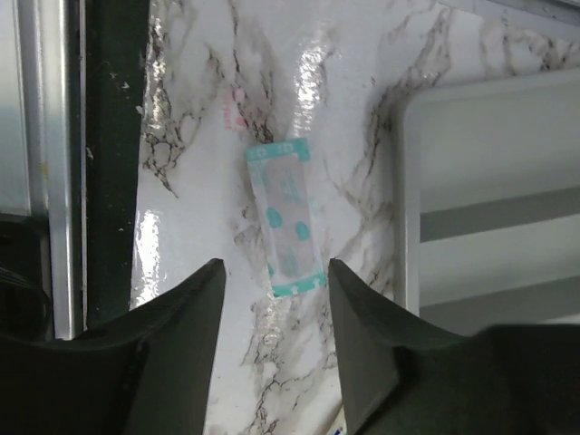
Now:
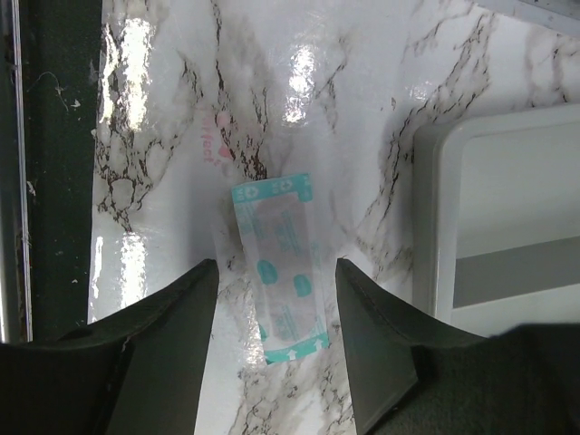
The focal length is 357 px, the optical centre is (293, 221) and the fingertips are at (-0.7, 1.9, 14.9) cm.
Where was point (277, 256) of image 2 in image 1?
[281, 205]
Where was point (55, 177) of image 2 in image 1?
[109, 144]
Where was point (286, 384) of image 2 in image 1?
[290, 318]
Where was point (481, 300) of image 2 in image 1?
[441, 239]
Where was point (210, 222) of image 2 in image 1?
[229, 178]
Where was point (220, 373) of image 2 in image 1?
[236, 307]
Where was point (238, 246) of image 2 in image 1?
[251, 197]
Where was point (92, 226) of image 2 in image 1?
[138, 181]
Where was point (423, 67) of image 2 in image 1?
[396, 52]
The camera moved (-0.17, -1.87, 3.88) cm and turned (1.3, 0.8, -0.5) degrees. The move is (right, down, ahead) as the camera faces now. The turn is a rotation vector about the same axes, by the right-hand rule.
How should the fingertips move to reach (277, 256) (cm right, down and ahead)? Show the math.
Match in image 1: (281, 205)
Lens distortion: small
Without the rotation = (281, 205) rotated by (-1.3, -0.8, 0.5) degrees = (276, 213)
Shift in y = 213 − 256 = -43 px
Pixels from centre = 213 − 221 = -8 px
Depth = (focal length × move down − pixels from centre × move ahead) ÷ shift = (357 × (-1.87) − (-8) × 3.88) ÷ (-43) = (-667.59 − (-31.04)) ÷ (-43) = -636.55 ÷ (-43) = 14.8 cm
Right of the camera = (x − centre x) × depth ÷ focal length = (277 − 293) × 14.8 ÷ 357 = -0.7 cm
Down from the camera = (y − centre y) × depth ÷ focal length = (256 − 221) × 14.8 ÷ 357 = 1.5 cm
Offset = (right, down, depth) − fingertips = (-0.7, 1.5, 14.8) − (-0.7, 1.9, 14.9) = (0.0, -0.4, -0.1) cm
Between the fingers? yes
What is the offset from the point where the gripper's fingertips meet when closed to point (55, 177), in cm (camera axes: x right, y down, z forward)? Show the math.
Match in image 1: (109, 144)
Lens distortion: small
Without the rotation = (109, 144) rotated by (-1.3, -0.8, 0.5) degrees = (104, 150)
Shift in x = 104 − 55 = 49 px
Pixels from centre = 104 − 293 = -189 px
Depth = (focal length × move right − pixels from centre × move ahead) ÷ shift = (357 × (-0.17) − (-189) × 3.88) ÷ 49 = (-60.69 − (-733.32)) ÷ 49 = 672.63 ÷ 49 = 13.7 cm
Right of the camera ≈ -9.3 cm
Down from the camera ≈ -1.7 cm
Offset = (right, down, depth) − fingertips = (-9.3, -1.7, 13.7) − (-0.7, 1.9, 14.9) = (-8.6, -3.6, -1.2) cm
Between the fingers? no
